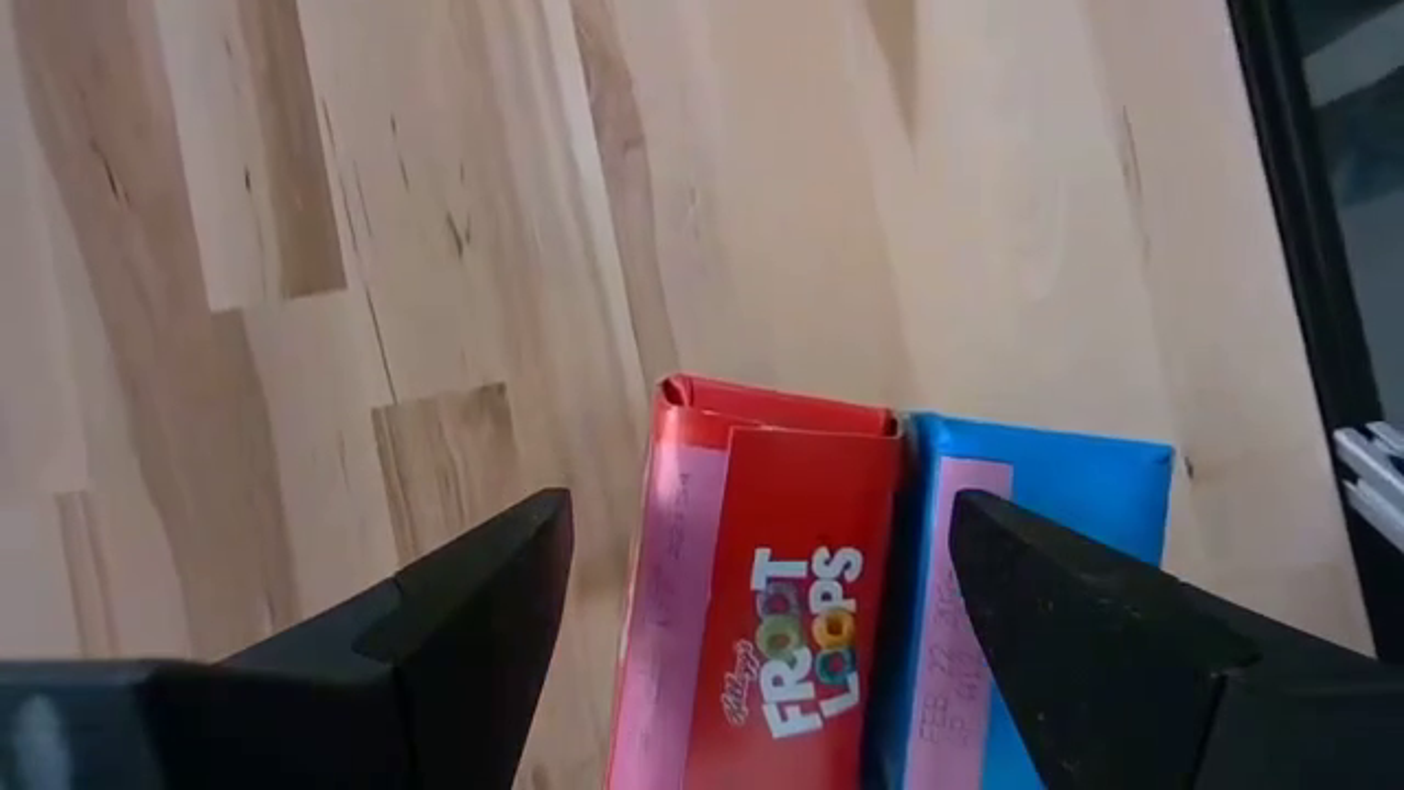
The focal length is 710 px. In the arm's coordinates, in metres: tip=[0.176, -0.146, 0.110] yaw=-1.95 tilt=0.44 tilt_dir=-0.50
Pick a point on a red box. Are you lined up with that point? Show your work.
Red box: pixel (773, 464)
Spot straight below the gripper: (770, 524)
Offset right in the picture ≈ 0.000 m
Offset up in the picture ≈ 0.010 m
Picture right, in the arm's axes = (cos(yaw), sin(yaw)) = (cos(-1.95), sin(-1.95)) = (-0.370, -0.929)
Picture up, in the arm's axes = (-sin(yaw), cos(yaw)) = (0.929, -0.370)
Move = offset right · picture right + offset up · picture up = 0.000 · (-0.370, -0.929) + 0.010 · (0.929, -0.370) = (0.009, -0.004) m
Target = tip + move = (0.176, -0.146) + (0.009, -0.004) = (0.185, -0.150) m
Distance to move = √(0.009² + (-0.004)²) = 0.010 m
Lined up (within 0.02 m)? 0.010 < 0.02, so yes
